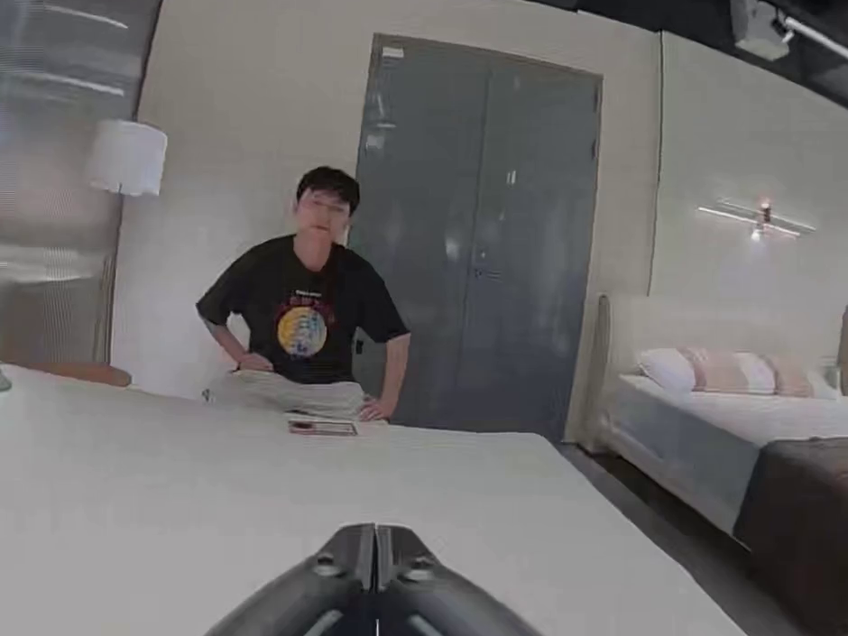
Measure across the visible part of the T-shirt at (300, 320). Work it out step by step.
True size ≈ 45.2 cm
Endpoints: (270, 362), (351, 251)
Size in the image = √((351 − 270)² + (362 − 251)²) = 137 px
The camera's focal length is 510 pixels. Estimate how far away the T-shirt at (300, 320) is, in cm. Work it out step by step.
Distance = focal length × true size / size in the image = 510 × 45.2 / 137 = 168.3 cm
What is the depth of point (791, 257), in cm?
299.9
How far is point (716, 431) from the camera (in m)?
1.73
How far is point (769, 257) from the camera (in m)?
2.98
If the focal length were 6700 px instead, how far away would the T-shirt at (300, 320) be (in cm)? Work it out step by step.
Distance = focal length × true size / size in the image = 6700 × 45.2 / 137 = 2210.5 cm
